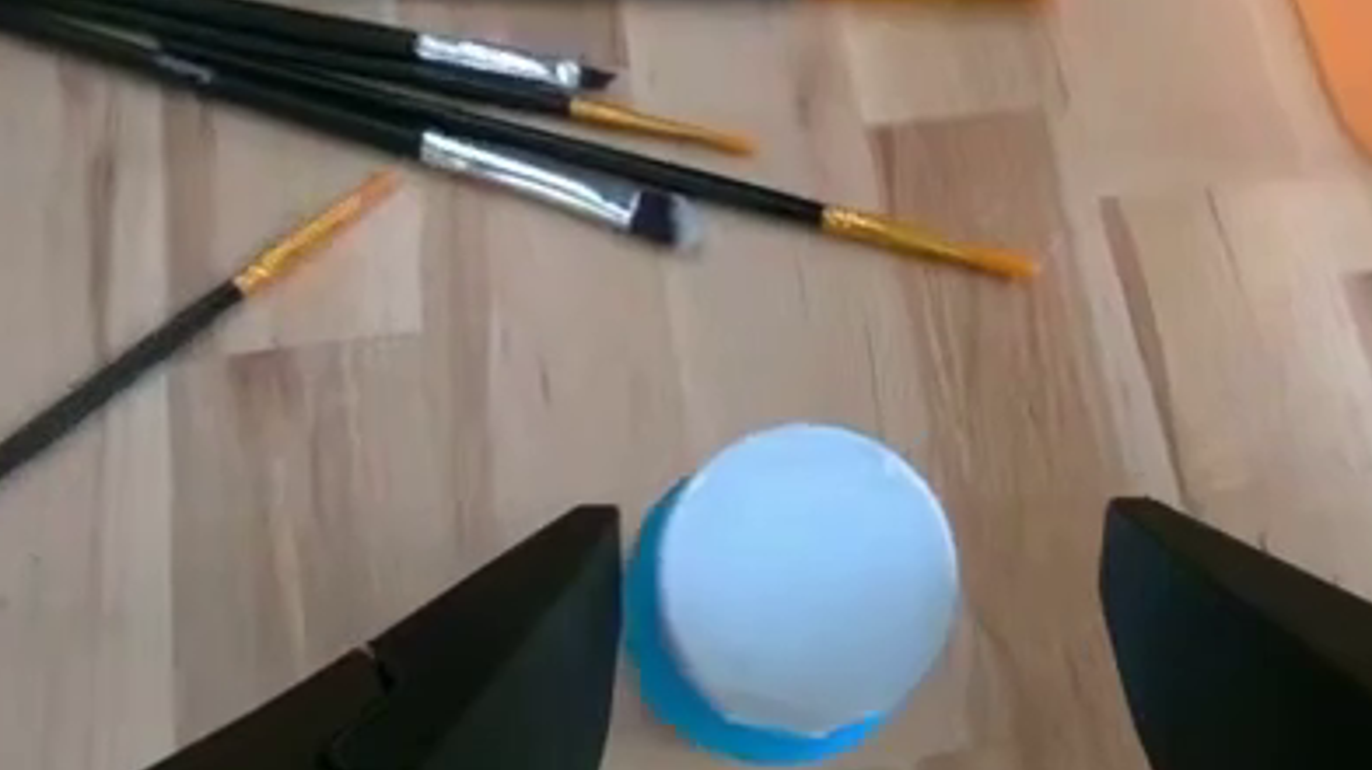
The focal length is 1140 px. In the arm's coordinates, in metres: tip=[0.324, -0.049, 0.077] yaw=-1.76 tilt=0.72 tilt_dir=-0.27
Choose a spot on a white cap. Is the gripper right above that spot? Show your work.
White cap: pixel (803, 540)
Where the gripper would land: (886, 539)
Offset right in the picture ≈ -0.009 m
Offset up in the picture ≈ -0.002 m
Picture right, in the arm's axes = (cos(yaw), sin(yaw)) = (cos(-1.76), sin(-1.76)) = (-0.188, -0.982)
Picture up, in the arm's axes = (-sin(yaw), cos(yaw)) = (0.982, -0.188)
Move = offset right × picture right + offset up × picture up = -0.009 × (-0.188, -0.982) + (-0.002) × (0.982, -0.188) = (0.000, 0.009) m
Goal = tip + move = (0.324, -0.049) + (0.000, 0.009) = (0.324, -0.040) m
Distance to move = √(0.000² + 0.009²) = 0.009 m
Lined up (within 0.02 m)? 0.009 < 0.02, so yes
